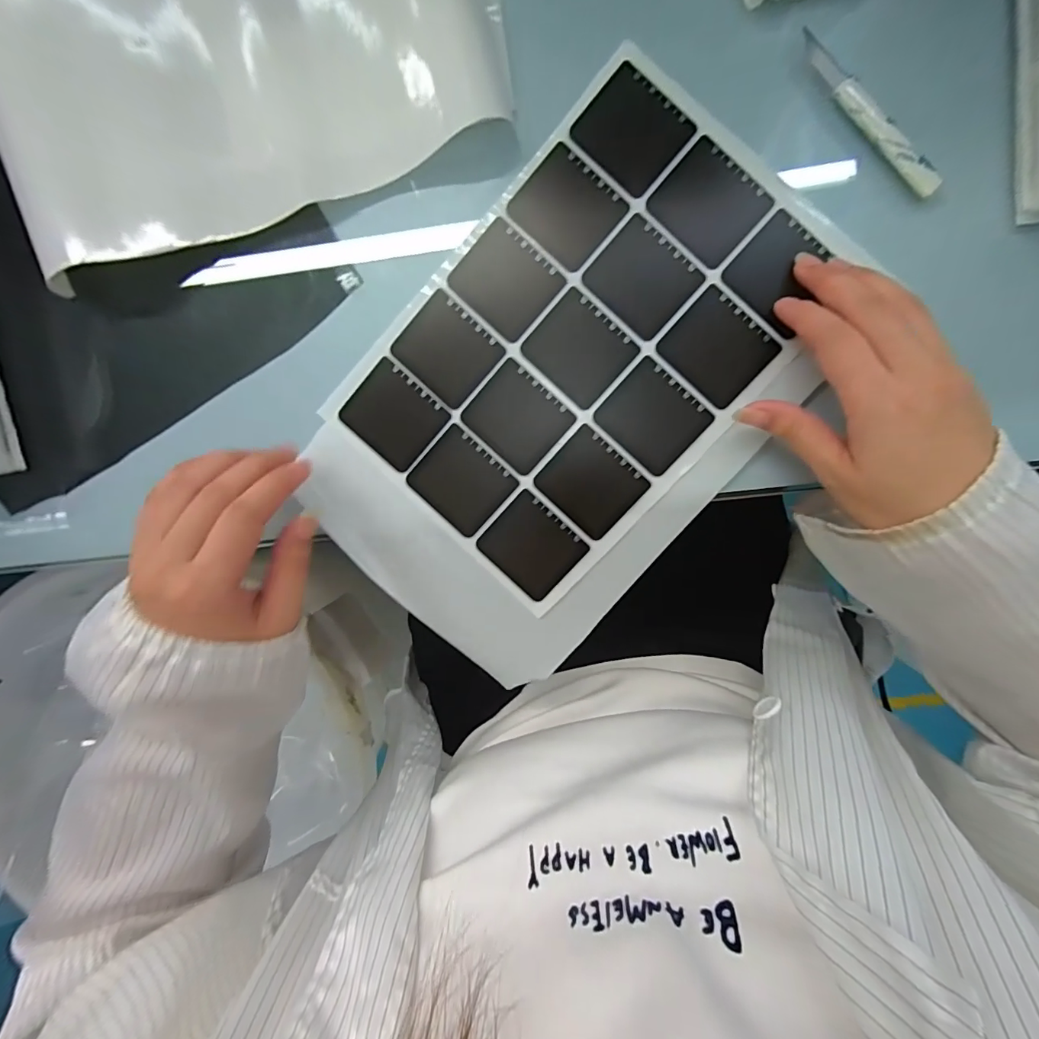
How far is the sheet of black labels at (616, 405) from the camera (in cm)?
26.9
